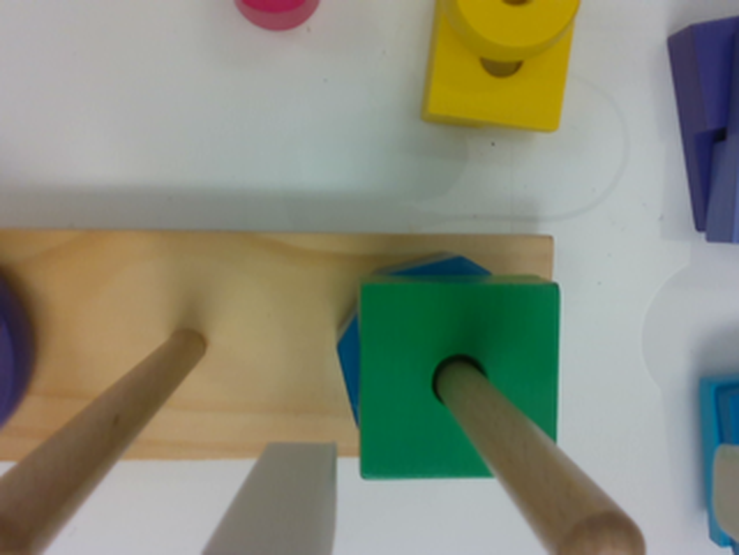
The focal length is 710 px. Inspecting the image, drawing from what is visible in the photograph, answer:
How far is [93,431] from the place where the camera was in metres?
0.150

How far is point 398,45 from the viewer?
280 millimetres

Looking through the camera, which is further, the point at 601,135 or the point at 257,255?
the point at 601,135

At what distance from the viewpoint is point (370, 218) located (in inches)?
11.21

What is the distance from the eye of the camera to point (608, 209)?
29.1 centimetres

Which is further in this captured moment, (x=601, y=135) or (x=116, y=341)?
(x=601, y=135)

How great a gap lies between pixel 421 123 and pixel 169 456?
0.162 meters

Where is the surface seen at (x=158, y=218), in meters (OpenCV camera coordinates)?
(-0.084, -0.023, 0.280)

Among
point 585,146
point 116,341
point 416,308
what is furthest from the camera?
point 585,146

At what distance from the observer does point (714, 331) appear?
0.975 ft

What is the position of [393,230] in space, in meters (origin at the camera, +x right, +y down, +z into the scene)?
(0.009, -0.019, 0.286)

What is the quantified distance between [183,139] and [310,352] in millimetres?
97

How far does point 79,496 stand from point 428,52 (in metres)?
0.211

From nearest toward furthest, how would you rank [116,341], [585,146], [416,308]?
[416,308] < [116,341] < [585,146]

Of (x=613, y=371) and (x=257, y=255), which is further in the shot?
(x=613, y=371)

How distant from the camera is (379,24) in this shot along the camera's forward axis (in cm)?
27.9

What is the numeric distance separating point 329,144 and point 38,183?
0.113 m

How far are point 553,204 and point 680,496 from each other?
0.441 feet

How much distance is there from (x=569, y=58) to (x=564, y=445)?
6.21 inches

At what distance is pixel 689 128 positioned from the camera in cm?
28.4

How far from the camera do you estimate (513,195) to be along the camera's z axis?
0.945 ft

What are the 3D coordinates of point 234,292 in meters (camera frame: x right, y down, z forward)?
(-0.051, 0.006, 0.266)

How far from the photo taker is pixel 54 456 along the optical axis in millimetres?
134
